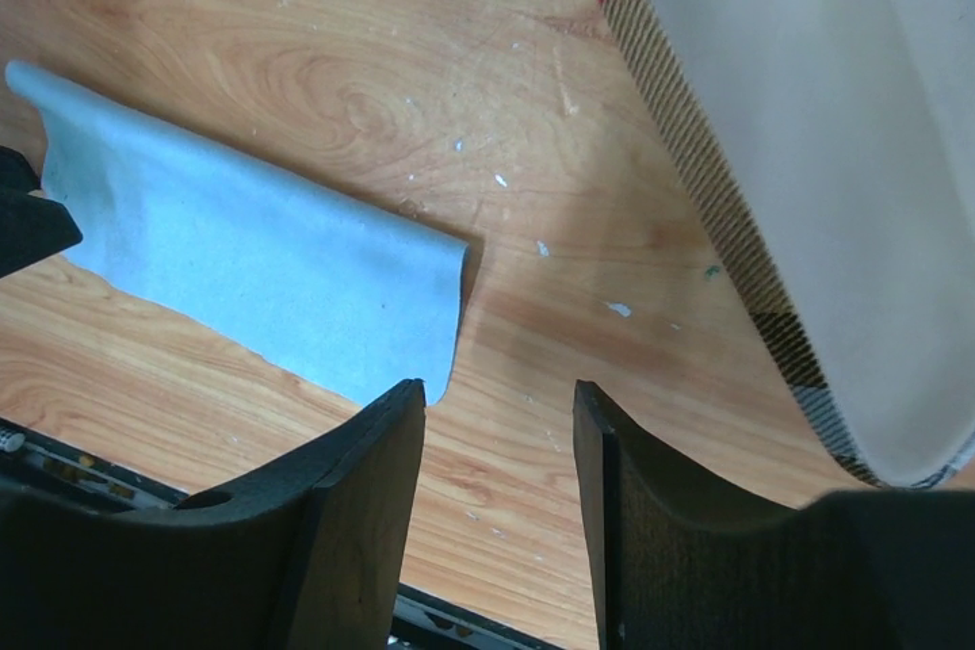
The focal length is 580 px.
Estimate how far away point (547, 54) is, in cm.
13.7
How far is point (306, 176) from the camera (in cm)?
16.5
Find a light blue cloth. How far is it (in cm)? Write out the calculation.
Position in the image: (308, 274)
Edges: (43, 172), (456, 341)
Size in pixels = √((456 − 43)² + (341 − 172)²) = 446 px
True size ≈ 14.3 cm
Depth = focal length × true size ÷ size in pixels = 580 × 14.3 ÷ 446 = 18.6 cm
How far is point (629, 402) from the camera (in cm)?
16.9
